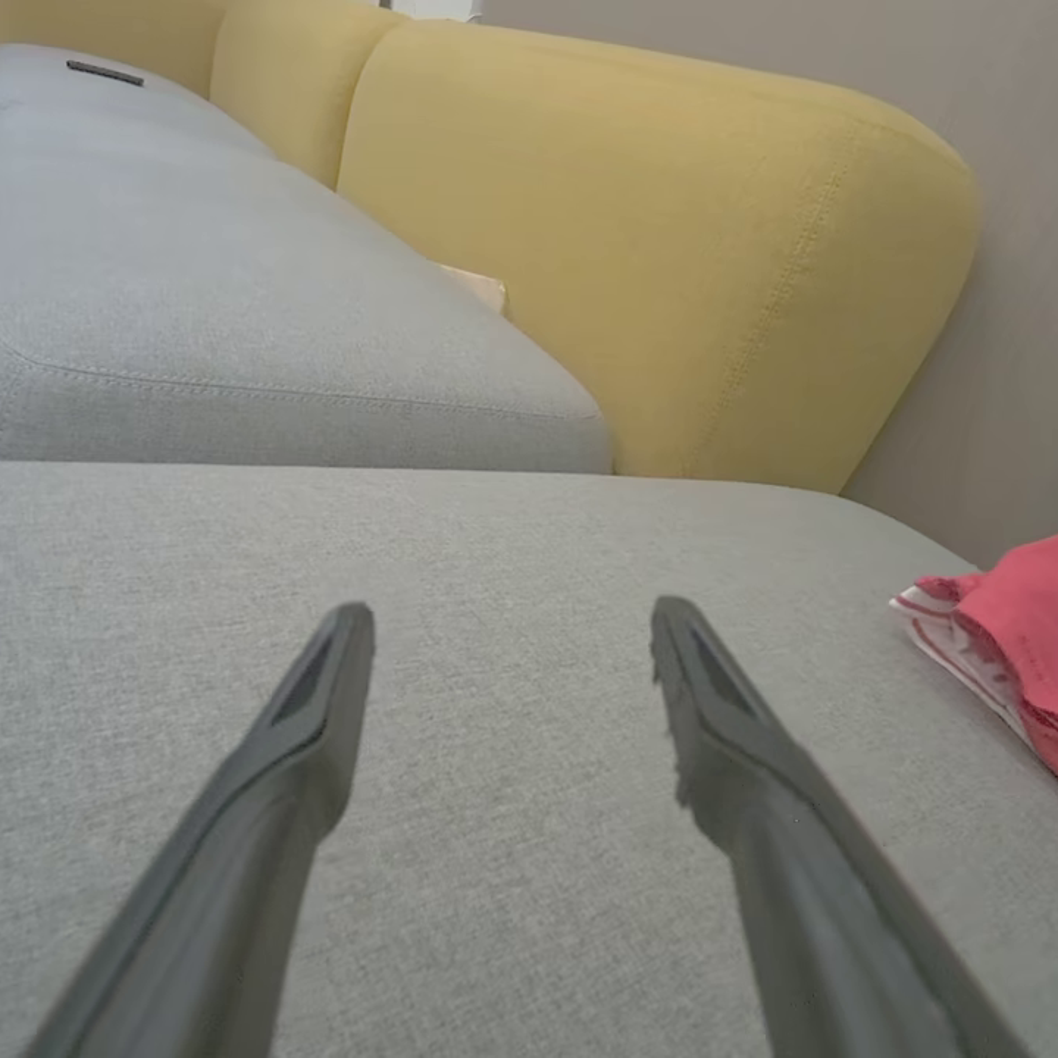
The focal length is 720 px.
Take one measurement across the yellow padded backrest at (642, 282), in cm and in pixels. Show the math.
Real span ≈ 42.7 cm
Edges: (614, 437), (684, 57)
Span in pixels = √((684 - 614)² + (437 - 57)²) = 386 px
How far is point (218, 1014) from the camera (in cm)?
5.4
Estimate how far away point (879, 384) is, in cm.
76.8
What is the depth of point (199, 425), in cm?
49.3
